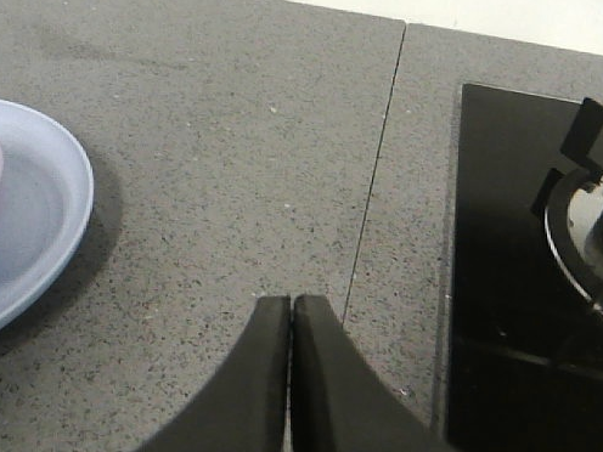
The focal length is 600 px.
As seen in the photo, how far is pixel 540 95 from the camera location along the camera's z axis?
535 mm

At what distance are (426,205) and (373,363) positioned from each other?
5.43 inches

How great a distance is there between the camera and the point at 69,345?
12.78 inches

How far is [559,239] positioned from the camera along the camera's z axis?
39.6 centimetres

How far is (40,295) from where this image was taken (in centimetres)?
34.6

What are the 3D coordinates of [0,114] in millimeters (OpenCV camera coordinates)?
(-214, -79, 425)

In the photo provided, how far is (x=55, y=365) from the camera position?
31.6 centimetres

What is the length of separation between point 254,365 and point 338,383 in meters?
0.013

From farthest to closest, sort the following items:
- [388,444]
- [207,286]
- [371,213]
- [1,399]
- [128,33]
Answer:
[128,33], [371,213], [207,286], [1,399], [388,444]

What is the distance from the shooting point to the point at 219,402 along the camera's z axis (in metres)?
0.080

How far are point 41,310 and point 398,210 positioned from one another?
23.3cm

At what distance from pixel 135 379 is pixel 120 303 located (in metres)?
0.051

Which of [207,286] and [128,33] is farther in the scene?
[128,33]

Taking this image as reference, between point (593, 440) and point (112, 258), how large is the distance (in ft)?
0.919

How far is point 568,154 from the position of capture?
0.455 metres

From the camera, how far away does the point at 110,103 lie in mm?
484

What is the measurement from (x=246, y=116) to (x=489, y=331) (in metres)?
0.252

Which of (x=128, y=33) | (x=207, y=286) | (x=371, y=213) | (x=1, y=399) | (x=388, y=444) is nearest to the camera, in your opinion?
(x=388, y=444)

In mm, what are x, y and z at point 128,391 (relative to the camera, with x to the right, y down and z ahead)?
(-87, 83, 308)

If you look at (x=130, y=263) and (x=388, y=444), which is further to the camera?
(x=130, y=263)

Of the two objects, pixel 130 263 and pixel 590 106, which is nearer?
pixel 130 263

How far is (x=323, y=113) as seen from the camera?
1.624ft

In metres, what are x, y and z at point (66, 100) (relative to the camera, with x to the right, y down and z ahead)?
(-0.191, -0.102, 0.485)
